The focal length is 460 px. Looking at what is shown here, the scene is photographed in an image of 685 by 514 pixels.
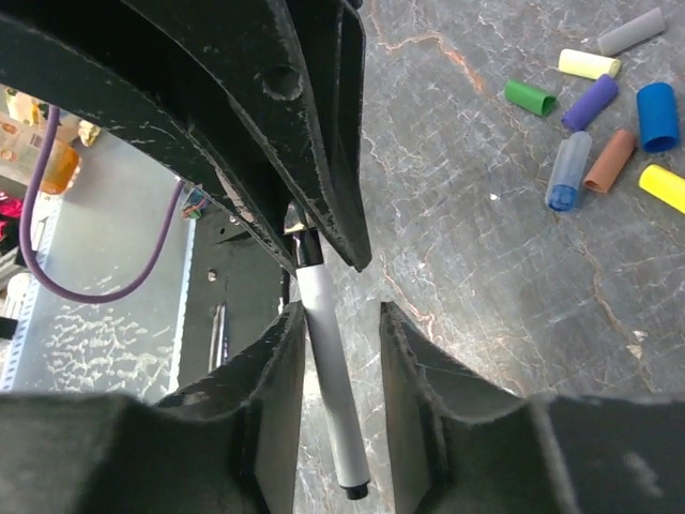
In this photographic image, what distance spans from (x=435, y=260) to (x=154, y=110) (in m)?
0.21

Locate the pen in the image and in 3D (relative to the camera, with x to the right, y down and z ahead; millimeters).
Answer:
[325, 353], at (-5, 29, 138)

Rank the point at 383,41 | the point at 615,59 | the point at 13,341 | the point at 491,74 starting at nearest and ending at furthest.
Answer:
the point at 615,59 < the point at 491,74 < the point at 383,41 < the point at 13,341

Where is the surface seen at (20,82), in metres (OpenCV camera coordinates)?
(-0.058, -0.032, 0.084)

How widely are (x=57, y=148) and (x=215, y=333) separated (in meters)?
0.49

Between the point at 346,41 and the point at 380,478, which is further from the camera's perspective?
the point at 380,478

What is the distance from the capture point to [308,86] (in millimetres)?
97

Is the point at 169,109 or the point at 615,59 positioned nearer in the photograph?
the point at 169,109

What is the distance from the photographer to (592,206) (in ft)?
0.77

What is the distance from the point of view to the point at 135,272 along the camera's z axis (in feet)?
1.62

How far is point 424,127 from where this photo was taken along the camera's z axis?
32.0 centimetres

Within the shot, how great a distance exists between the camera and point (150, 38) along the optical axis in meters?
0.10

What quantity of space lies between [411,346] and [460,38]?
11.65 inches

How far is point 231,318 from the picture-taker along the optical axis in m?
0.37

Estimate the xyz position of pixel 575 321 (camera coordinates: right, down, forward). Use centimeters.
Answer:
(11.3, 3.1, 22.1)

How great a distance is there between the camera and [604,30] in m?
0.26

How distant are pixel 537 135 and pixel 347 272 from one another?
146mm

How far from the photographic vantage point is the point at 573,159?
240 millimetres
